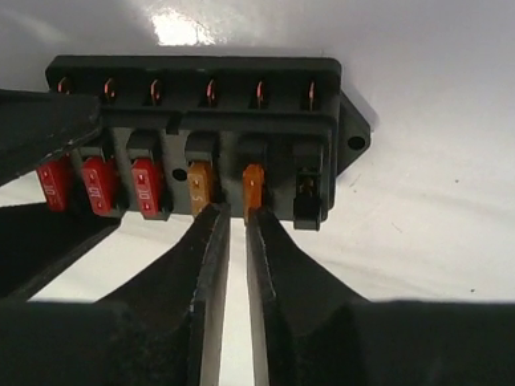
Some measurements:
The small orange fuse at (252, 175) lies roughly 0.5 inches from the fingertips.
